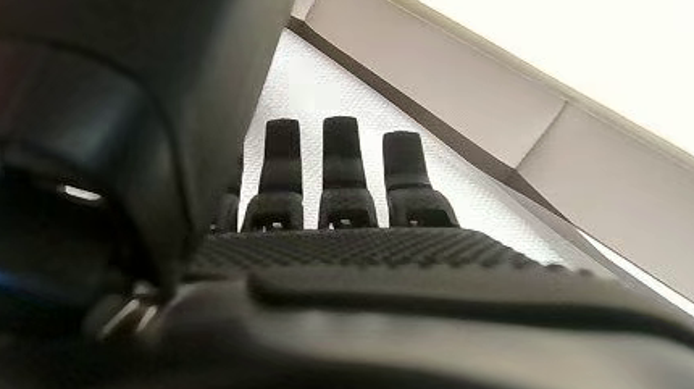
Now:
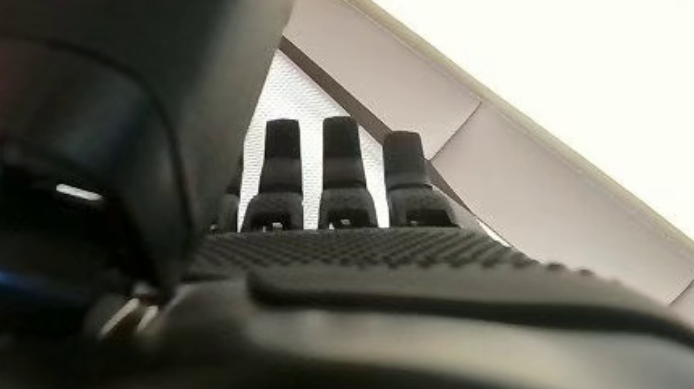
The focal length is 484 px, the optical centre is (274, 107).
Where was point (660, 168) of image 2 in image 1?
out of view
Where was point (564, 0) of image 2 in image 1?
out of view
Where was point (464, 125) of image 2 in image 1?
[552, 125]
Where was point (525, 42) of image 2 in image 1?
[595, 34]
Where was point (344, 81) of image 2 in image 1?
[413, 92]
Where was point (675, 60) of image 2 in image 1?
out of view
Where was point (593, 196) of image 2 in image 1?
out of view
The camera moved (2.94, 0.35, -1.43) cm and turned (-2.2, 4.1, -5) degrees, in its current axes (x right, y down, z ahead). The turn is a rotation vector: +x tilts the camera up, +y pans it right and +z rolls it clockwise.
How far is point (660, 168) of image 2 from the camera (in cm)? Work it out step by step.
Same point in image 1: out of view, so can't triangulate
Depth by eye ~ 62.9 cm
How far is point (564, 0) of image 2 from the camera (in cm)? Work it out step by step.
Same point in image 1: out of view, so can't triangulate
Depth by eye ~ 61.2 cm
